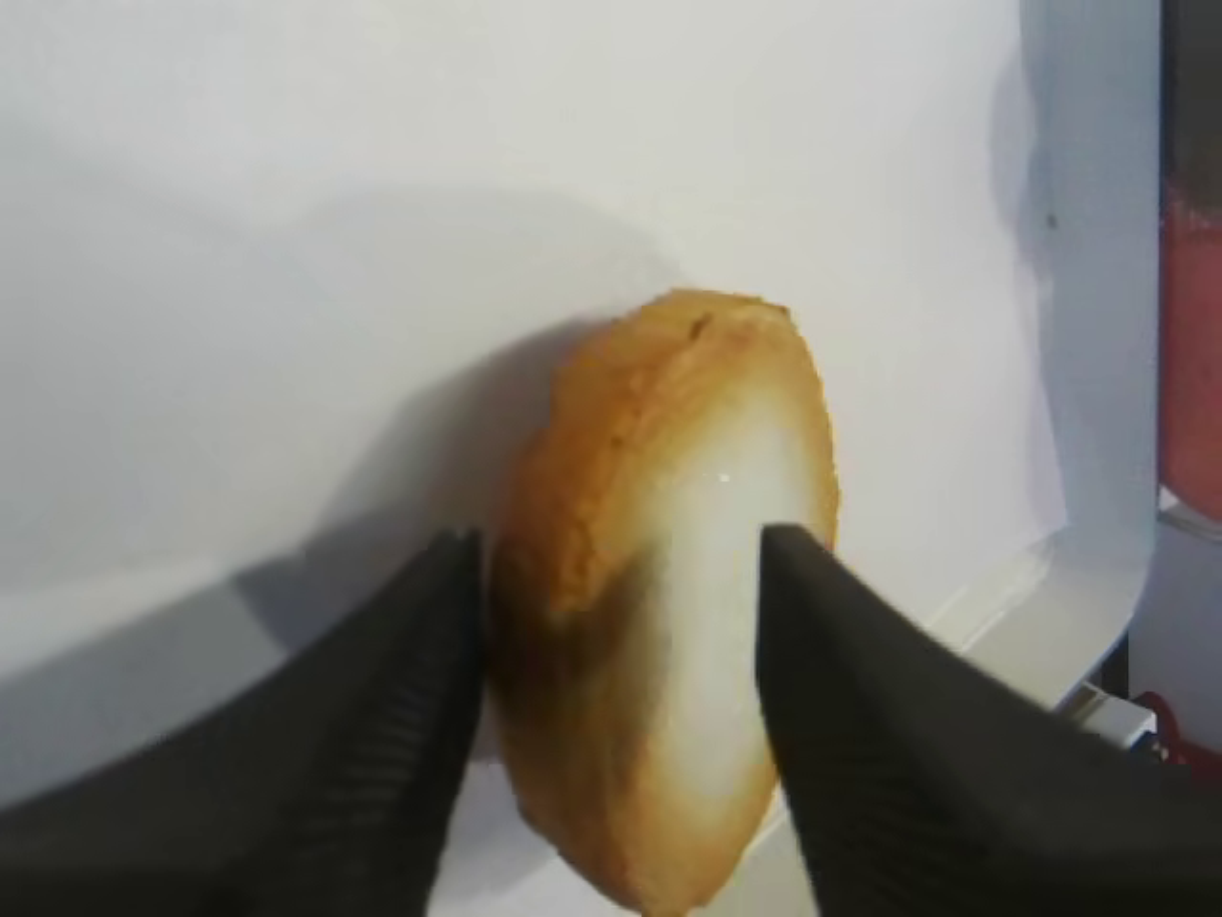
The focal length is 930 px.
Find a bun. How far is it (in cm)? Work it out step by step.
Pixel: (678, 631)
Edge pixels: (585, 876), (724, 293)
Size in the image = √((724 - 585)² + (876 - 293)²) = 599 px
Real size ≈ 8.3 cm
Depth = focal length × real size / size in the image = 930 × 8.3 / 599 = 12.9 cm
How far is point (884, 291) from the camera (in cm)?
21.0
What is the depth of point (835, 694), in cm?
8.9
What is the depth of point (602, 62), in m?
0.149
